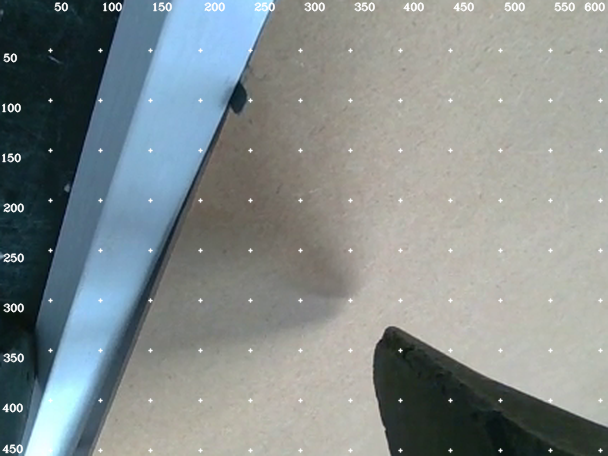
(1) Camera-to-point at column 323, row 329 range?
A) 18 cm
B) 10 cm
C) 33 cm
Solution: A)
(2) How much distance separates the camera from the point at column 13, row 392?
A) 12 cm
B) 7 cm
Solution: A)
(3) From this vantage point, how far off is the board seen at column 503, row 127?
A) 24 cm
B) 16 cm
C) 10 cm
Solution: B)
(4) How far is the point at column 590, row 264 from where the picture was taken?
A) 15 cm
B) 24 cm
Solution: B)
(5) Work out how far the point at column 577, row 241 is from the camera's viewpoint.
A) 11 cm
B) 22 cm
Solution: B)
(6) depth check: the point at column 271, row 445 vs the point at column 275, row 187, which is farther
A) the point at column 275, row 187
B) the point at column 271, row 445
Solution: B)
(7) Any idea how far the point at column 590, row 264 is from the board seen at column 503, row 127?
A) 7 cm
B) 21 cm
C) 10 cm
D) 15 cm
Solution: C)
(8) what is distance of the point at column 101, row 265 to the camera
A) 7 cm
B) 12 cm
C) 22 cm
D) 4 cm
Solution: B)
